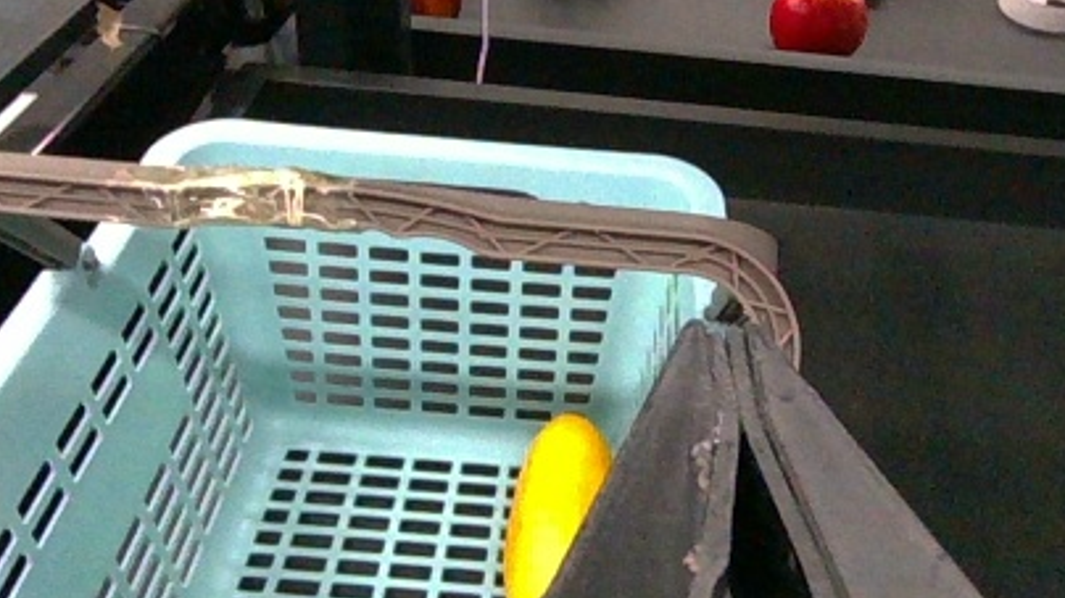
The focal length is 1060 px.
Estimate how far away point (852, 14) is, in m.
1.037
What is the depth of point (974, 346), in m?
0.731
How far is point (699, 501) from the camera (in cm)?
7.2
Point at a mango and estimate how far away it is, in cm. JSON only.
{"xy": [554, 507], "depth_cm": 52.1}
